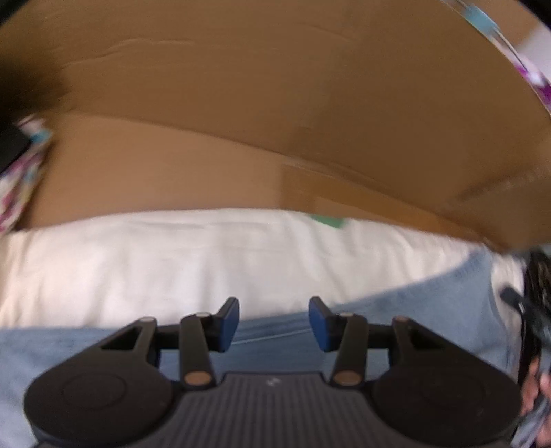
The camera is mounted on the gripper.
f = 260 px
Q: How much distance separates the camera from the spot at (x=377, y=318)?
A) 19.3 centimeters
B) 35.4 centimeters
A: A
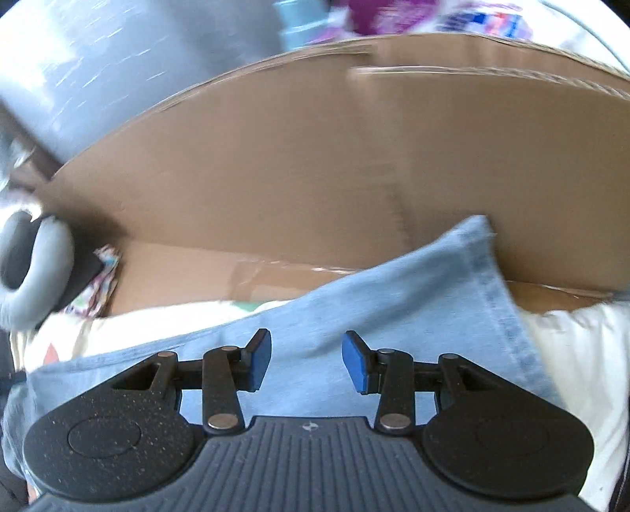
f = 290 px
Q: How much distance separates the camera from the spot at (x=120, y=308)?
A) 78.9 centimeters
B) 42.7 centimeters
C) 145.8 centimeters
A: B
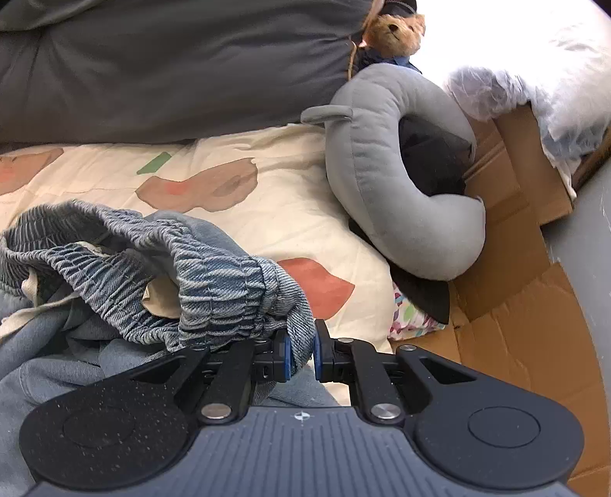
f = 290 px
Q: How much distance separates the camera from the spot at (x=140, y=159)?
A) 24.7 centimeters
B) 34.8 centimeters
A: B
